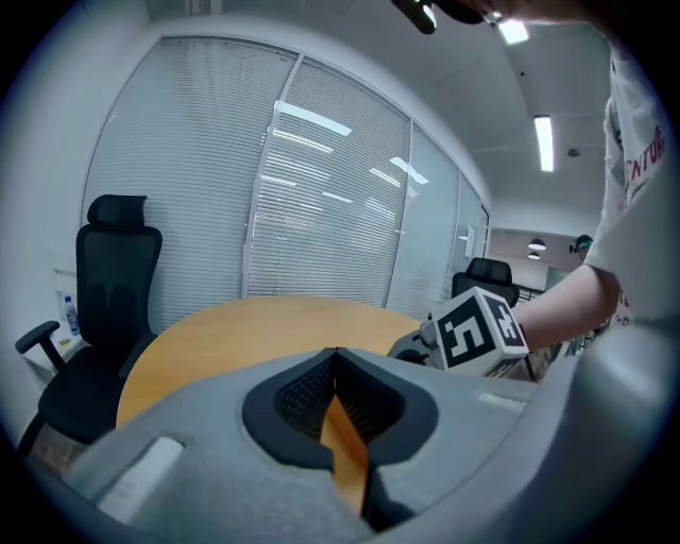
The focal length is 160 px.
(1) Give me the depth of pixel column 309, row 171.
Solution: The camera is 3ft from pixel column 309, row 171.
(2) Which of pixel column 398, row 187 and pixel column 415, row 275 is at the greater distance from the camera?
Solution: Pixel column 415, row 275 lies farther out.
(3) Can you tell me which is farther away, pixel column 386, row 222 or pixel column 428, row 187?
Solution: Pixel column 428, row 187 is further away.
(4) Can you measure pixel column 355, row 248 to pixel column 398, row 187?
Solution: Best guess: 2ft.
